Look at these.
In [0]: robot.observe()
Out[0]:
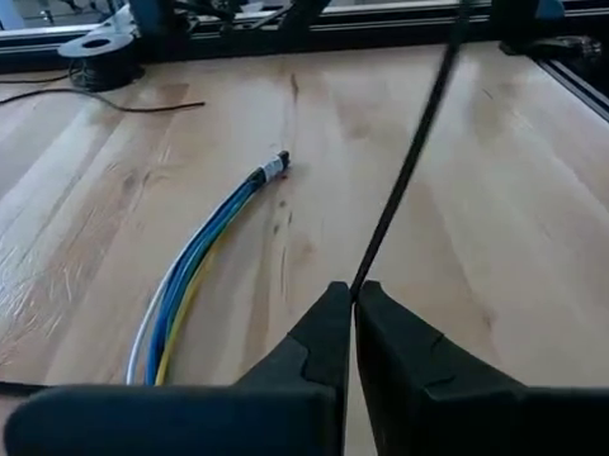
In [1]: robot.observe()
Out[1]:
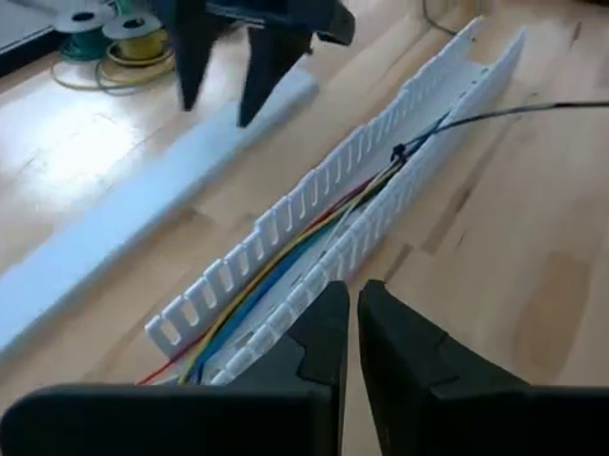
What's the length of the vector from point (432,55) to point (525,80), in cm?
9.8
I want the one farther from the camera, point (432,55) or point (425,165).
point (432,55)
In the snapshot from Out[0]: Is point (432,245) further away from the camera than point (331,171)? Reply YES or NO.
NO
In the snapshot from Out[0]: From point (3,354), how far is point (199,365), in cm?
8.4
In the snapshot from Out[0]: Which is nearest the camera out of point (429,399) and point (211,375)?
point (429,399)
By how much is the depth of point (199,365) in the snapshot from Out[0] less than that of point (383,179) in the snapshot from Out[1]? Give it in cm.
15.4
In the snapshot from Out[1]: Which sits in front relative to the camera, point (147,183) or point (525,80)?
point (147,183)
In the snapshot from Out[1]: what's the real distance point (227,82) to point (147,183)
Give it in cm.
15.3
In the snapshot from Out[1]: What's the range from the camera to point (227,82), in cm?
42.5
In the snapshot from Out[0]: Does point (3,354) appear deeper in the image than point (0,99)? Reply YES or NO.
NO
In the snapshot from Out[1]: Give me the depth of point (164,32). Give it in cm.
45.9
